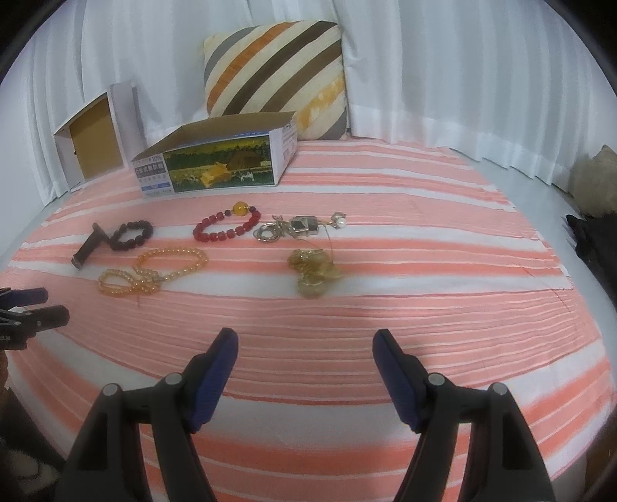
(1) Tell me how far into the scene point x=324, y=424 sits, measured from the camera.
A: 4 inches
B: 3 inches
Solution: A
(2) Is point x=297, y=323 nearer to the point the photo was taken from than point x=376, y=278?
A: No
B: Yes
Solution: B
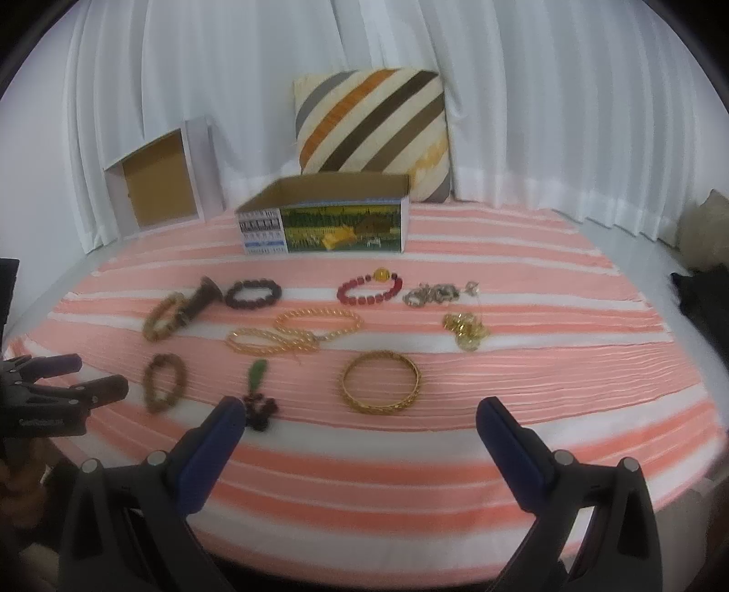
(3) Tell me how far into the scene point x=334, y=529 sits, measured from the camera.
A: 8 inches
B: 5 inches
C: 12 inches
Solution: B
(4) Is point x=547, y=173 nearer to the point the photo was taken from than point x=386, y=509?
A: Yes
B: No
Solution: B
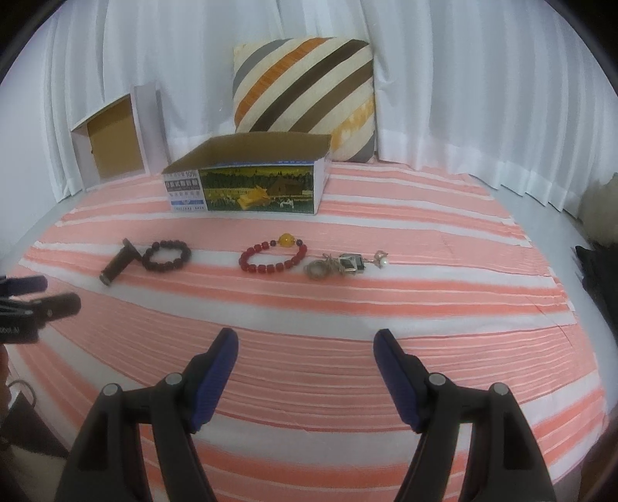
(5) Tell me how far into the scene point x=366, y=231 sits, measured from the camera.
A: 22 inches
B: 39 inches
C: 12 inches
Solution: C
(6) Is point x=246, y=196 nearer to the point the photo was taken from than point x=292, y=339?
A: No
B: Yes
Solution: A
